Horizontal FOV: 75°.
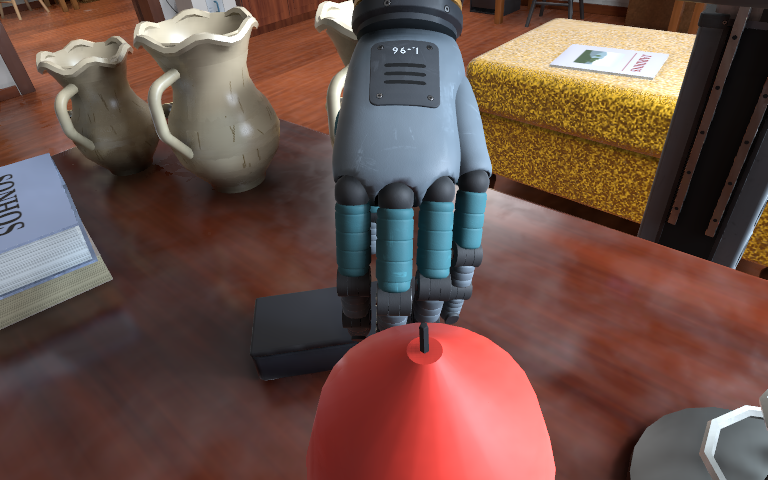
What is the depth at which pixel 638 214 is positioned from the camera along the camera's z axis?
4.725 ft

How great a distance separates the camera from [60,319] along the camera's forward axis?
374mm

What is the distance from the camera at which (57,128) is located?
2.691 metres

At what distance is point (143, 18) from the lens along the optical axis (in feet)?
12.171

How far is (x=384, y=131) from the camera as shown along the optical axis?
0.230 metres

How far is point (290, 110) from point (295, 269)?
2.410m

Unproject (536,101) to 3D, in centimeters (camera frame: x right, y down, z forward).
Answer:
(44.7, -40.6, 146.2)

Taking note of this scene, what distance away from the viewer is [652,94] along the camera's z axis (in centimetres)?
126.0

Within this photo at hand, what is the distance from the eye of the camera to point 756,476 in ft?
0.764

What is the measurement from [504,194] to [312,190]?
0.612 ft

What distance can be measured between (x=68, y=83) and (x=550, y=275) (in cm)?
47.3

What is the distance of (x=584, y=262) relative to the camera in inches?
15.08

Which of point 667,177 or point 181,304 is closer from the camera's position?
point 181,304

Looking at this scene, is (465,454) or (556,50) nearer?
(465,454)

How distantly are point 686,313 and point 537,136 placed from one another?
4.230 feet

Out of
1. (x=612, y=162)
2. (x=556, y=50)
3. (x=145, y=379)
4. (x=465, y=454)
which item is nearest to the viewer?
(x=465, y=454)

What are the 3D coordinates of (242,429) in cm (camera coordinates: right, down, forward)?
(-8.2, 11.0, 28.9)

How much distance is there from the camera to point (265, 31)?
12.942 ft

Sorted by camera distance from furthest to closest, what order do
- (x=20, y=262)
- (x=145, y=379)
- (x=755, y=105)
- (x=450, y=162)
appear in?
(x=755, y=105), (x=20, y=262), (x=145, y=379), (x=450, y=162)

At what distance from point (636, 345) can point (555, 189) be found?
1350 millimetres

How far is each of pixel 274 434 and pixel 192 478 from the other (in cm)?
4.7

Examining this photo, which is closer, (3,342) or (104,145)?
(3,342)

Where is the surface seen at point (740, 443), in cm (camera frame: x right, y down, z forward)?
(17.8, 10.2, 25.0)
